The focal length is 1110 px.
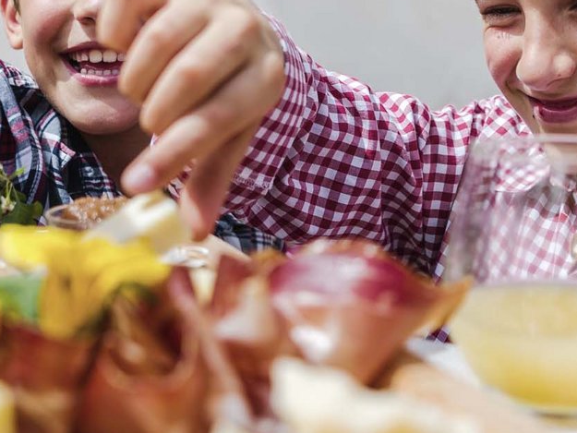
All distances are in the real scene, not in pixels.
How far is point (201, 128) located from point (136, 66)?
62mm

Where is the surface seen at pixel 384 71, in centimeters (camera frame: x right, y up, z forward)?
(18, 28, 213)

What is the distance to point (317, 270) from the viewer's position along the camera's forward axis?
1.97ft

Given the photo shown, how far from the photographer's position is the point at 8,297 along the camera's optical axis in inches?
22.9

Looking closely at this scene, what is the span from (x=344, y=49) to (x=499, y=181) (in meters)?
1.51

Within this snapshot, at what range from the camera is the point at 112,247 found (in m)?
0.55

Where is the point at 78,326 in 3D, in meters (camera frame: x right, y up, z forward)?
(-0.10, -0.05, 0.54)

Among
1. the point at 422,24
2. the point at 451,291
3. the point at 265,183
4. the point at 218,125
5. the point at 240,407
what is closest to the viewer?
the point at 240,407

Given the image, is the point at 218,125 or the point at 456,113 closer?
the point at 218,125

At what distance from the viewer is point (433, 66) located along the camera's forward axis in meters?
2.13

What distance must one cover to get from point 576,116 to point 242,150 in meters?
0.58

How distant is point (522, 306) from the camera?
2.01 feet

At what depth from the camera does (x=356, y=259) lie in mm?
602

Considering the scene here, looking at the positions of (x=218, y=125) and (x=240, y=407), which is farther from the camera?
(x=218, y=125)

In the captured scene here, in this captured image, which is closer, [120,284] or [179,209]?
[120,284]

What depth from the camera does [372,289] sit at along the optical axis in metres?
0.59

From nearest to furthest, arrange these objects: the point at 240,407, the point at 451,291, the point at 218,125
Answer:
the point at 240,407
the point at 451,291
the point at 218,125

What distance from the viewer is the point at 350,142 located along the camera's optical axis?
1.36 metres

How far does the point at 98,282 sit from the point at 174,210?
14 centimetres

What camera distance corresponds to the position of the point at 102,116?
1.52 meters

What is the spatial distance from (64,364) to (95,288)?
0.05m

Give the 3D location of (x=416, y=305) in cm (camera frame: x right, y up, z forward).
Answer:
(7, -5, 60)

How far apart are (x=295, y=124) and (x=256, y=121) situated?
51 cm
